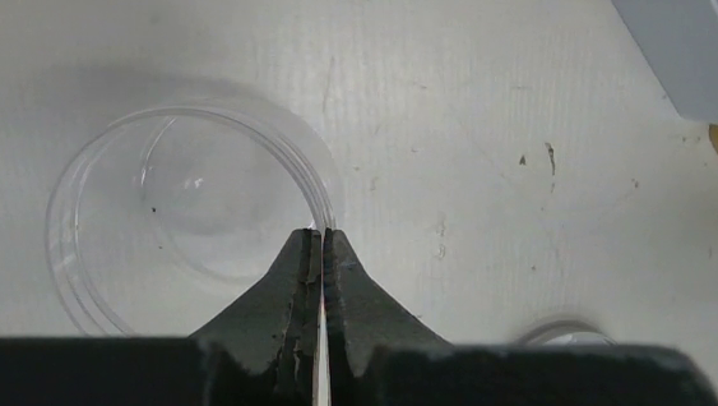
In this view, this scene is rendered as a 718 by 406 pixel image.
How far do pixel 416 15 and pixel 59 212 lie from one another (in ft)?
0.577

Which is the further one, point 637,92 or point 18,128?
point 637,92

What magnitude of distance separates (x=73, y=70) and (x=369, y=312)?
18.2 centimetres

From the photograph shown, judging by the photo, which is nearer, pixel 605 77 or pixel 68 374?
pixel 68 374

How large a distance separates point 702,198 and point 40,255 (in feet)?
1.123

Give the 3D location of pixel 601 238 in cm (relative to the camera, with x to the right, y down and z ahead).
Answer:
(13.1, 1.9, 30.9)

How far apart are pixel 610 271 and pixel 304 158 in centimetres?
18.7

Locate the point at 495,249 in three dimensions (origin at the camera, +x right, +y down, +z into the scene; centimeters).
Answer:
(7.0, 2.4, 29.1)

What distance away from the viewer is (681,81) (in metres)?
0.274

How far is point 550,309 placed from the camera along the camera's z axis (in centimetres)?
31.2

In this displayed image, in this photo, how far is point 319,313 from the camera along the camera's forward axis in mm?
93

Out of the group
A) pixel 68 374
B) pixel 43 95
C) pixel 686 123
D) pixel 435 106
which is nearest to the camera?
pixel 68 374

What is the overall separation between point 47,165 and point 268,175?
91mm

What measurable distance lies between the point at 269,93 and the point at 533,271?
168 mm

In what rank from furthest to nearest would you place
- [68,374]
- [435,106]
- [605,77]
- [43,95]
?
[605,77] > [435,106] > [43,95] > [68,374]

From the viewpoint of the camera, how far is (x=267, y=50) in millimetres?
231

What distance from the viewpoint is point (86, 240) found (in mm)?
230

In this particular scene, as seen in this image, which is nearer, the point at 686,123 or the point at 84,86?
the point at 84,86

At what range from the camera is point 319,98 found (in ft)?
0.799

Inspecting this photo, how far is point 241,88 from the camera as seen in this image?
232mm

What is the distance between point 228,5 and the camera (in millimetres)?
222

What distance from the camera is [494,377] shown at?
3.3 cm

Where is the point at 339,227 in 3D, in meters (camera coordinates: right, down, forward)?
(-0.009, 0.011, 0.262)
